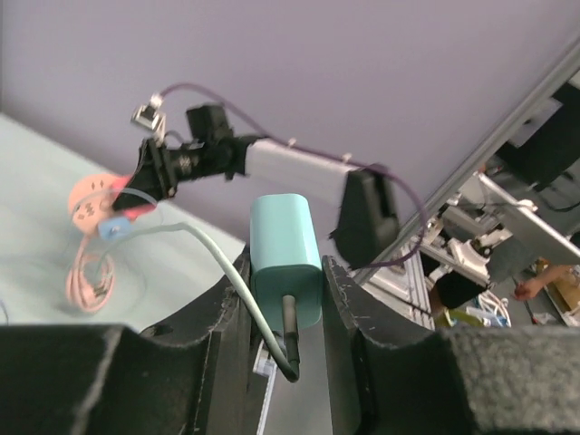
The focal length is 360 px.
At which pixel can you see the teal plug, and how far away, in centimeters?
(284,237), 13.8 centimeters

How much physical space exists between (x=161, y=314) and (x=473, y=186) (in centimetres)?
79.5

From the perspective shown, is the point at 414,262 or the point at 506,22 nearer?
the point at 506,22

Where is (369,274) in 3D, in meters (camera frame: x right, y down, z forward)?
(0.206, 0.156, 0.958)

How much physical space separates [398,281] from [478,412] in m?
1.166

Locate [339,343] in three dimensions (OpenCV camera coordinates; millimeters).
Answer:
(11, 30, 83)

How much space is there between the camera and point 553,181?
779 millimetres

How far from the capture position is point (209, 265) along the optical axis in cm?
80.5

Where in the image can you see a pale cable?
(212, 248)

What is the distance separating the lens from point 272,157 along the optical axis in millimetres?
549

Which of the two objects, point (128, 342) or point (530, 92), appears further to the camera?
point (530, 92)

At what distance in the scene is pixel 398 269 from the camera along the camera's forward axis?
3.878 feet

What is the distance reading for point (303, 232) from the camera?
14.0 centimetres

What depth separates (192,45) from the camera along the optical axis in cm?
71.4

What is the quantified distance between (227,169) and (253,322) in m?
0.500

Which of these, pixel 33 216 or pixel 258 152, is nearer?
pixel 258 152

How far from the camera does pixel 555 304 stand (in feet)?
12.428

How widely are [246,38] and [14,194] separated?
54.7 centimetres

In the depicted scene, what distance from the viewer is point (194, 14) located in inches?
26.77
